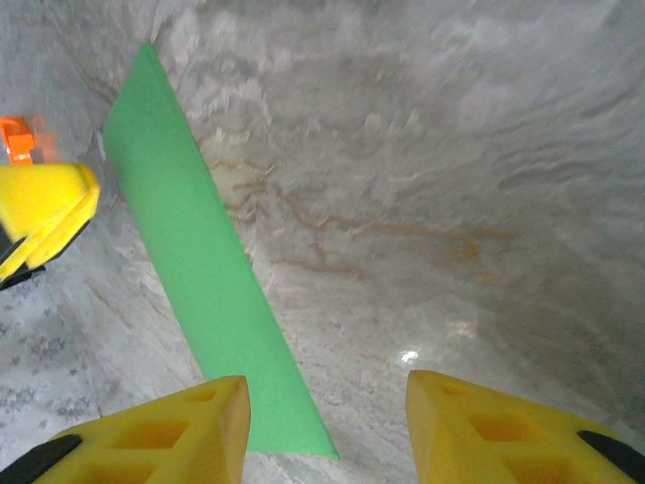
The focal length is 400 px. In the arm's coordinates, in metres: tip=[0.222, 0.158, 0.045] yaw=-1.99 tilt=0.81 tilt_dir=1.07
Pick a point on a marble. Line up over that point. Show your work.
Marble: at (424, 163)
Going straight down, the gripper lands at: (407, 334)
Error right in the picture ~ 0.002 m
Error up in the picture ~ 0.049 m
Picture right, in the arm's axes = (cos(yaw), sin(yaw)) = (cos(-1.99), sin(-1.99)) = (-0.407, -0.913)
Picture up, in the arm's axes = (-sin(yaw), cos(yaw)) = (0.913, -0.407)
Move = error right * picture right + error up * picture up = 0.002 * (-0.407, -0.913) + 0.049 * (0.913, -0.407) = (0.044, -0.022) m
Goal = tip + move = (0.222, 0.158) + (0.044, -0.022) = (0.266, 0.136) m
Distance to move = sqrt(0.044**2 + (-0.022)**2) = 0.049 m
Lined up to begin with (within 0.02 m)? 0.049 >= 0.02, so no
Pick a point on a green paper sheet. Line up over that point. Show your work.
Green paper sheet: at (220, 305)
Going straight down, the gripper lands at: (407, 334)
Error right in the picture ~ -0.107 m
Error up in the picture ~ -0.033 m (measured parallel to the ground, though from here the point appears above the landing spot)
Picture right, in the arm's axes = (cos(yaw), sin(yaw)) = (cos(-1.99), sin(-1.99)) = (-0.407, -0.913)
Picture up, in the arm's axes = (-sin(yaw), cos(yaw)) = (0.913, -0.407)
Move = error right * picture right + error up * picture up = -0.107 * (-0.407, -0.913) + (-0.033) * (0.913, -0.407) = (0.013, 0.111) m
Goal = tip + move = (0.222, 0.158) + (0.013, 0.111) = (0.235, 0.269) m
Distance to move = sqrt(0.013**2 + 0.111**2) = 0.112 m
Lined up to begin with (within 0.02 m)? 0.112 >= 0.02, so no
